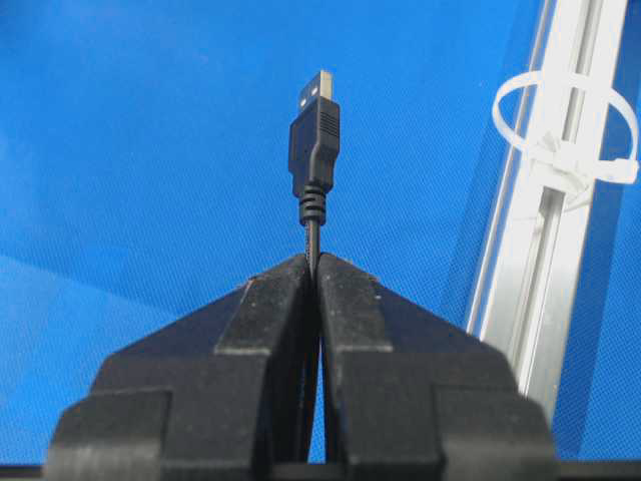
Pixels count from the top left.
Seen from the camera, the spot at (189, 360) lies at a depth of 9.0cm.
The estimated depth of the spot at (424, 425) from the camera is 7.8cm.
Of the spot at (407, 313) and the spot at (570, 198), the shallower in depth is the spot at (407, 313).
